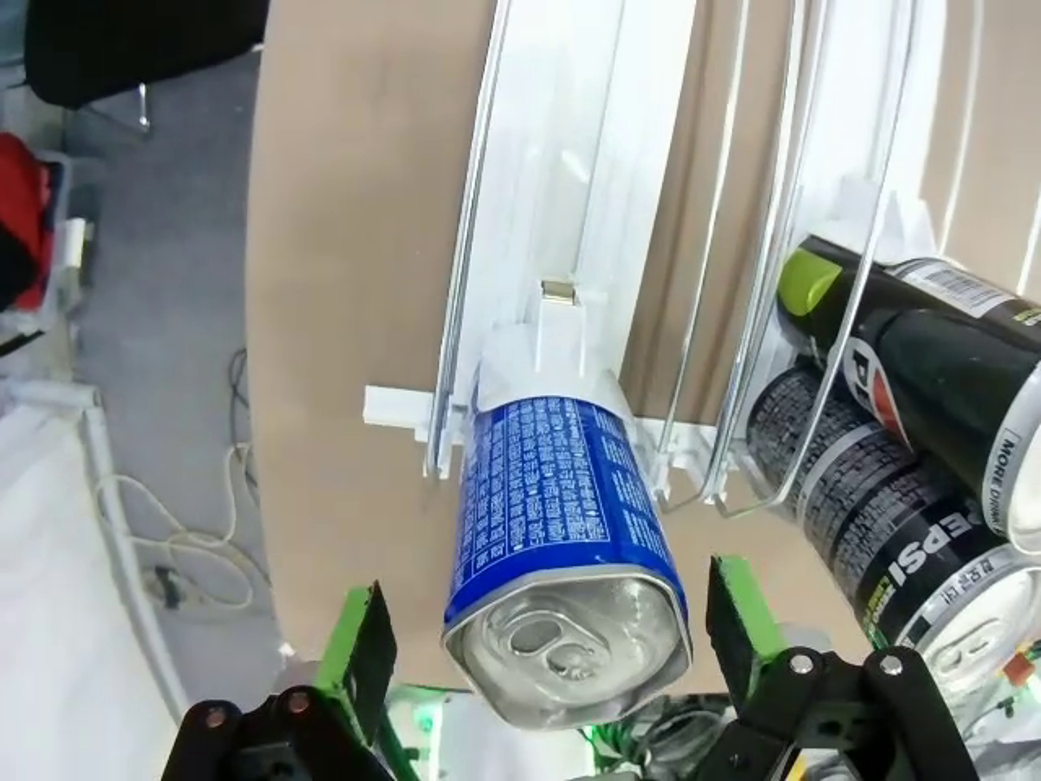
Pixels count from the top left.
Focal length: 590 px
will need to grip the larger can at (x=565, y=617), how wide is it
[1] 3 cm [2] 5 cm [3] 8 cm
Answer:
2
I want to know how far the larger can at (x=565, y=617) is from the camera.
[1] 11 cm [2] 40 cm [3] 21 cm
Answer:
1
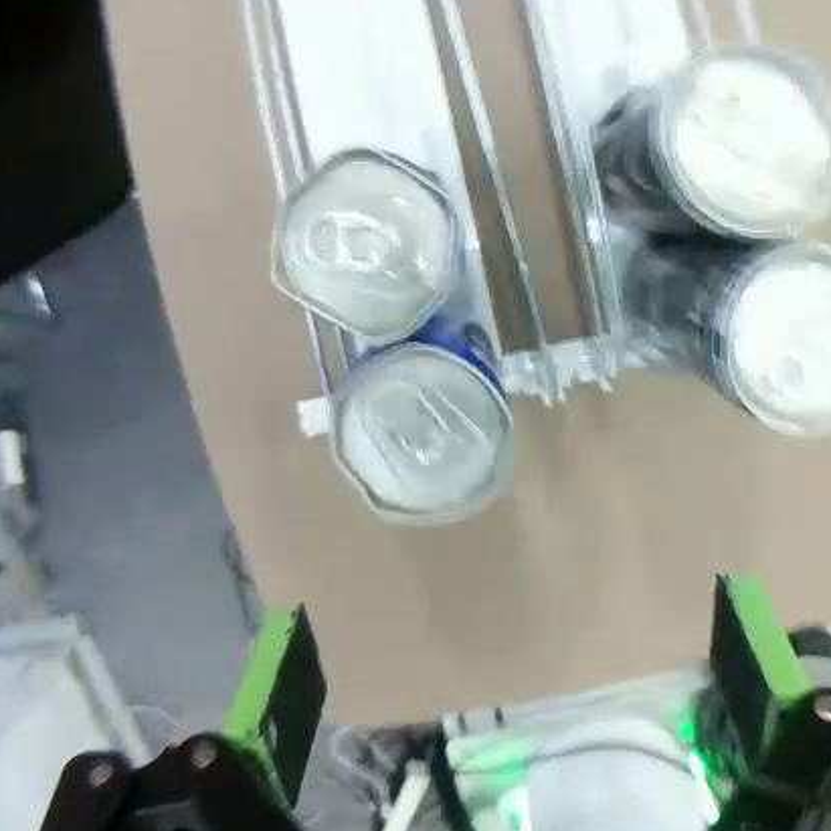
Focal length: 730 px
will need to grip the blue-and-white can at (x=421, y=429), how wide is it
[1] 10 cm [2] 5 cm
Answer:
2
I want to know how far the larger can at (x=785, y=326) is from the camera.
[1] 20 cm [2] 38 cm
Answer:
1
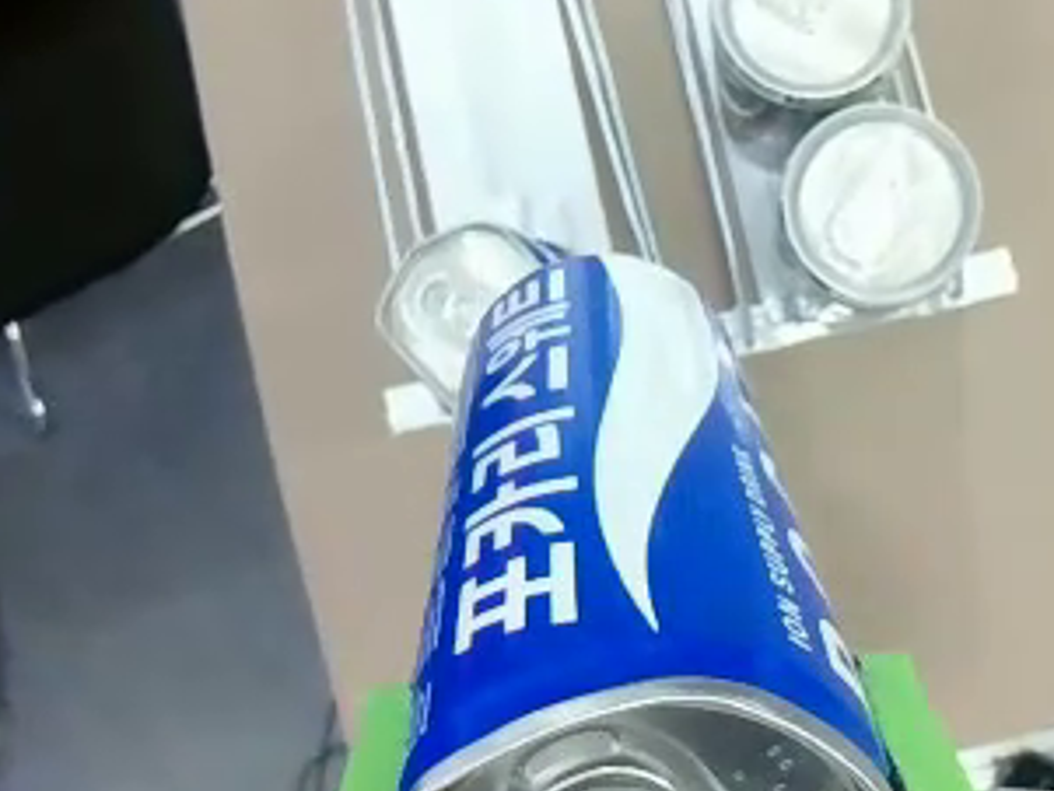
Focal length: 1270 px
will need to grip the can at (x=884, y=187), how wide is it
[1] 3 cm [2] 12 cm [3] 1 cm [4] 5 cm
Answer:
4
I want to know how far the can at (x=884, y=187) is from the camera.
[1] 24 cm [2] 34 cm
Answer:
2
